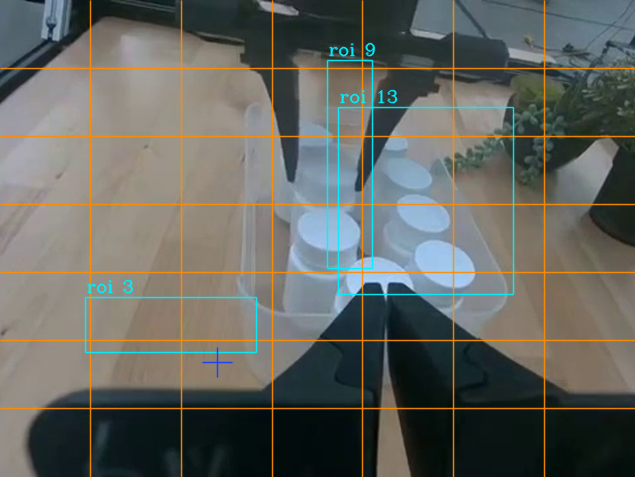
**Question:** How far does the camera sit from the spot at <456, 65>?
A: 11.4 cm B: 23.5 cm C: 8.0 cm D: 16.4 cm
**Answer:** B

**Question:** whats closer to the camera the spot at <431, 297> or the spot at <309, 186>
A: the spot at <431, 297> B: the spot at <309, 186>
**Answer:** A

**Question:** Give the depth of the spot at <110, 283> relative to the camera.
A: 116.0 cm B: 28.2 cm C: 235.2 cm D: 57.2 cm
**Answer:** B

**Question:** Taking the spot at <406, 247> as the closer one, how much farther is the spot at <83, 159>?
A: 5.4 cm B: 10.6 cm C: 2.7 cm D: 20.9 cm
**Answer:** B

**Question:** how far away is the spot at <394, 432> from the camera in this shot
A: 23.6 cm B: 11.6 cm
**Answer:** A

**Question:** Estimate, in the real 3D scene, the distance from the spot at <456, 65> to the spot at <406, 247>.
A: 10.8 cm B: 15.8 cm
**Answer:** A

